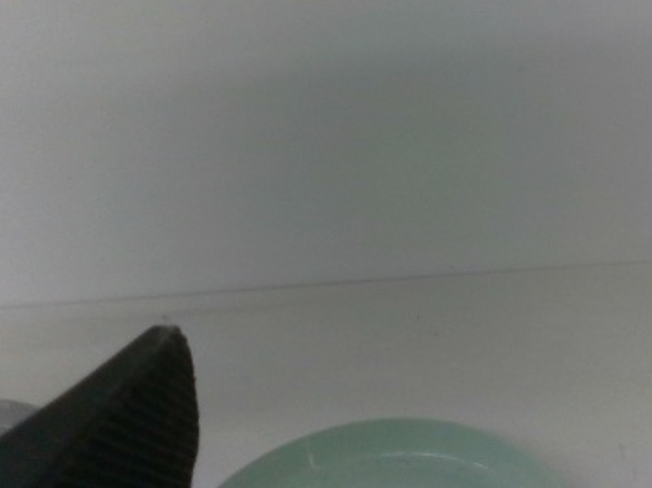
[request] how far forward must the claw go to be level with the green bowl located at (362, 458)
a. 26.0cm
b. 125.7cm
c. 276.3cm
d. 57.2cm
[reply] a.
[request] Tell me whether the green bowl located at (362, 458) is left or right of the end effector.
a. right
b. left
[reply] b.
